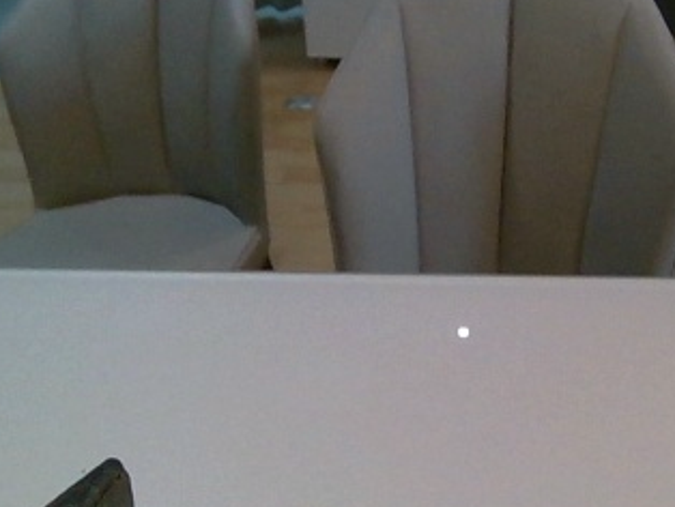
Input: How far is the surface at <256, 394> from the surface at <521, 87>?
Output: 55 centimetres
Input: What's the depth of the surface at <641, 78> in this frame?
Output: 97 centimetres
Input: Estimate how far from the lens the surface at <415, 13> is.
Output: 103 centimetres
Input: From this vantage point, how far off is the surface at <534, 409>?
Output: 64 centimetres
